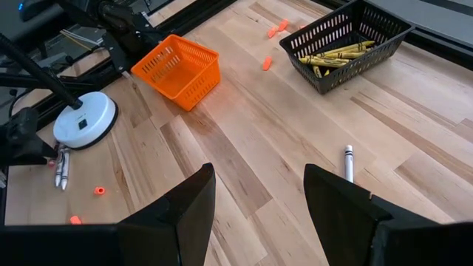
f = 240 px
What's the horizontal offset of the orange cap at column 99, row 191 from the tool tip in this view? (in m) Return JSON. Use signs: + is left.
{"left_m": 0.244}
How far does the hand have to reach forward to get level with the orange cap at column 99, row 191? (in m) Return JSON.
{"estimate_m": 0.234}
In this wrist-cam shot, should you move up or down to point straight at the orange cap at column 99, row 191? Return JSON.
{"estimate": "down"}
